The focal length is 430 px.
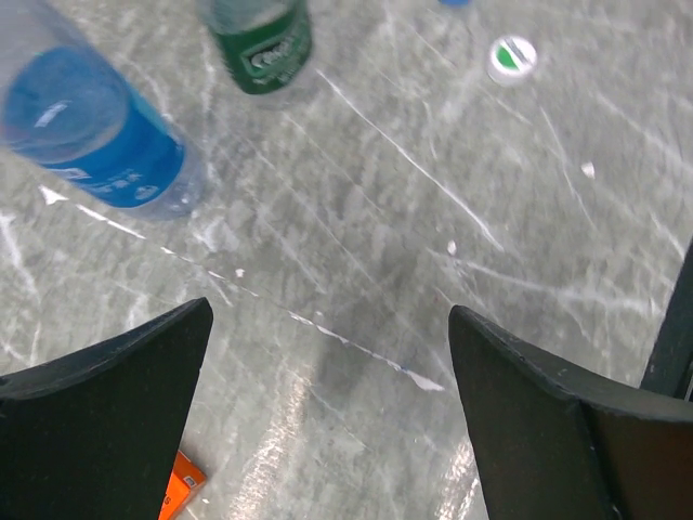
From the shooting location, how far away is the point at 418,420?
0.26m

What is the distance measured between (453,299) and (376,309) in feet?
0.16

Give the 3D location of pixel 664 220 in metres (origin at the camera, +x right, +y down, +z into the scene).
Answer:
(0.205, -0.027, 0.269)

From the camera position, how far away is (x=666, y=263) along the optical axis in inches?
10.35

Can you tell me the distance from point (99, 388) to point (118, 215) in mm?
258

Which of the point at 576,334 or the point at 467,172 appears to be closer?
the point at 576,334

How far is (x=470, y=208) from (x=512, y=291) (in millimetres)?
61

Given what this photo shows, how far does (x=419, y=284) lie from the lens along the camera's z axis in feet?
0.90

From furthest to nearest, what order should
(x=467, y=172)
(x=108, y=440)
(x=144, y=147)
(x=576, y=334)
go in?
(x=467, y=172) → (x=576, y=334) → (x=144, y=147) → (x=108, y=440)

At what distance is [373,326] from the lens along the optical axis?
0.888 feet

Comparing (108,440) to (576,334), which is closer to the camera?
(108,440)

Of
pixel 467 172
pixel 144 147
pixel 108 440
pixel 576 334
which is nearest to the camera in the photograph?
pixel 108 440

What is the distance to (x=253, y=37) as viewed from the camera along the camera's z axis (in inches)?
9.11

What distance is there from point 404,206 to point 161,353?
206 mm

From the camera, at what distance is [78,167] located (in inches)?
8.03

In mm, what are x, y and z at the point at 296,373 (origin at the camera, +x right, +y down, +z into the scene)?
(-31, 70, 269)

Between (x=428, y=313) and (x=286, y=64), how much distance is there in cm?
18.0

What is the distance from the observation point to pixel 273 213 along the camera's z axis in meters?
0.29

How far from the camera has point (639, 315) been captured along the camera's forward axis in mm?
258

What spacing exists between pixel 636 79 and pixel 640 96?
0.54 inches

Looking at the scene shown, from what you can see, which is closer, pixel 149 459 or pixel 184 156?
pixel 149 459

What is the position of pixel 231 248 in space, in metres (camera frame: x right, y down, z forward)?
(-0.078, -0.010, 0.291)

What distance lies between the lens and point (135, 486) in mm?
99
